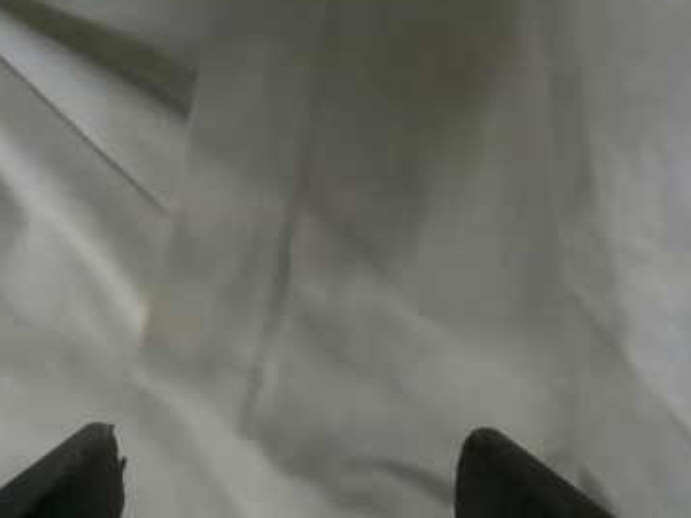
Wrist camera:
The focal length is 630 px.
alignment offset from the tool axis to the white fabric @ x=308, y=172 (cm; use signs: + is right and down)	[0.4, -2.5]
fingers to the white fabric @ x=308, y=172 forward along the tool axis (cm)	5.9
